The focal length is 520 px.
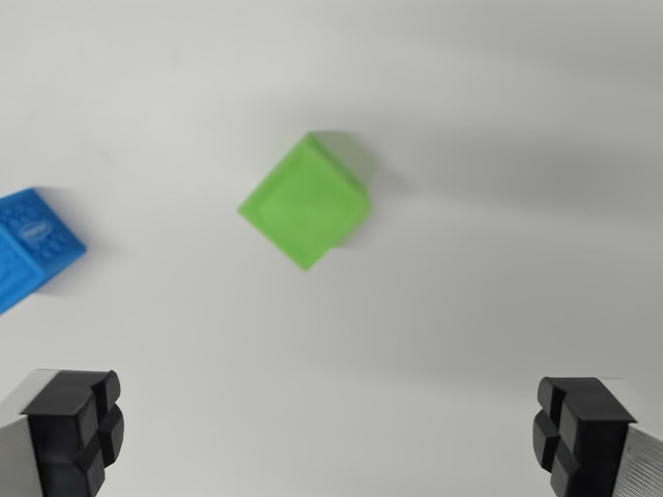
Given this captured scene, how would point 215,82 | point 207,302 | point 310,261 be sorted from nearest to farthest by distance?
point 310,261 → point 215,82 → point 207,302

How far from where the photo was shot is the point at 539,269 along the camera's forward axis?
0.355 m

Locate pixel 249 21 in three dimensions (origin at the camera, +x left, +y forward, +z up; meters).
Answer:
(0.054, 0.314, 0.136)

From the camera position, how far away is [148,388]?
382 millimetres

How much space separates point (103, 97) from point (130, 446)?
0.827ft

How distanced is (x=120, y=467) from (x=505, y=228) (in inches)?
13.14

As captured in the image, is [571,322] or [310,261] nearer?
[310,261]

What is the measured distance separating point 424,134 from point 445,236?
0.069m

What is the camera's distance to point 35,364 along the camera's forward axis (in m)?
0.378

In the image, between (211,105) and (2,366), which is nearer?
(211,105)

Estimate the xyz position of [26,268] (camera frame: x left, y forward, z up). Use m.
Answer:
(0.180, 0.305, -0.011)

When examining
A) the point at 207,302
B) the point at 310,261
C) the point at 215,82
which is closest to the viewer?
the point at 310,261

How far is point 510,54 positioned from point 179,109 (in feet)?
0.671

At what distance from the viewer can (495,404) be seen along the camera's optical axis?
38.4 cm

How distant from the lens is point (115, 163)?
1.108 feet

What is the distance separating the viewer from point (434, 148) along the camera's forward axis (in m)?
0.333

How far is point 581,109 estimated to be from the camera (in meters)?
0.326

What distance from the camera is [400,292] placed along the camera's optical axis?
361mm

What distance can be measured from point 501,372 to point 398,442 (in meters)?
0.093

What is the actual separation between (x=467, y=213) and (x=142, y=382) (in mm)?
259

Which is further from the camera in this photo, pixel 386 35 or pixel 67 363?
pixel 67 363

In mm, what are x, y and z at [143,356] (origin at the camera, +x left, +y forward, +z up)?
(139, 375, -76)

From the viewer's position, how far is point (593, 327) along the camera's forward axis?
367 mm
